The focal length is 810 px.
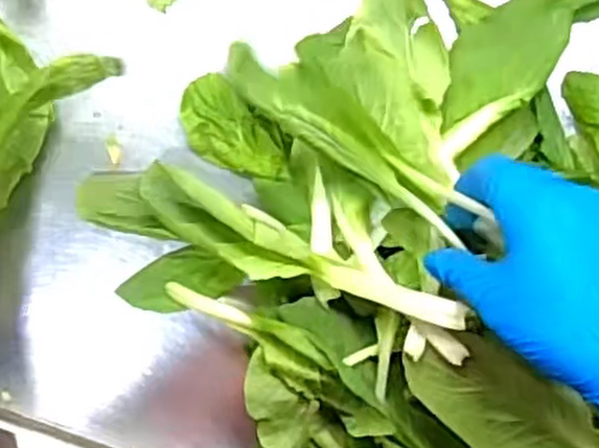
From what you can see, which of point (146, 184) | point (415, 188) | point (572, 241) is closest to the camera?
point (572, 241)

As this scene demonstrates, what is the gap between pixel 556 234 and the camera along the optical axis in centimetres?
38.0

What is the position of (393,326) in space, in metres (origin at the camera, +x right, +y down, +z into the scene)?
(0.053, 0.058, 0.477)

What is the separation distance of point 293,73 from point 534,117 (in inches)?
5.96

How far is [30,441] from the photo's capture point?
0.504m

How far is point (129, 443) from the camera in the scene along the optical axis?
51.3 cm

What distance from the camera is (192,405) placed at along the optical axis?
0.529 metres

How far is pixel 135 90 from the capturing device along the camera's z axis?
1.718ft

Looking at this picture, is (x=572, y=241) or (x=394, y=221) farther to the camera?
(x=394, y=221)

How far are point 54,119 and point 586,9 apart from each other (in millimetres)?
351

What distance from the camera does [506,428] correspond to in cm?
46.5

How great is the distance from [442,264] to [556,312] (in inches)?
3.00

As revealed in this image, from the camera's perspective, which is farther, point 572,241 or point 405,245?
point 405,245

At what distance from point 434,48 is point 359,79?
0.172 ft

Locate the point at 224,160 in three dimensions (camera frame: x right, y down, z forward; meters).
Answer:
(-0.049, -0.041, 0.520)

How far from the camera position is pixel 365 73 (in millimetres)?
497

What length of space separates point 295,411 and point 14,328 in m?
0.196

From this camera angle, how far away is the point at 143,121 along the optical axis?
1.717ft

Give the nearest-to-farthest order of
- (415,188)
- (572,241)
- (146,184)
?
(572,241) < (415,188) < (146,184)

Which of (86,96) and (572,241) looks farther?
(86,96)

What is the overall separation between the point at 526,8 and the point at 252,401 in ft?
0.976

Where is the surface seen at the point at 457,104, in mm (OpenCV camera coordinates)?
(94, -73, 498)

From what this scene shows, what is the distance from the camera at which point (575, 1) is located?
525mm
